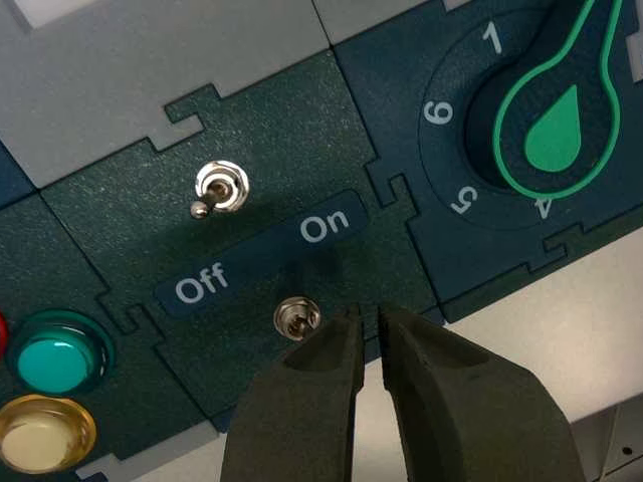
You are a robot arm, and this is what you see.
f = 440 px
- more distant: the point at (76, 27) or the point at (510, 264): point at (510, 264)
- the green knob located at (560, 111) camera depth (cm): 12
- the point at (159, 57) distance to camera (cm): 13
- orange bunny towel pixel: can't see any orange bunny towel
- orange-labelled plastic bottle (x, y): not in frame
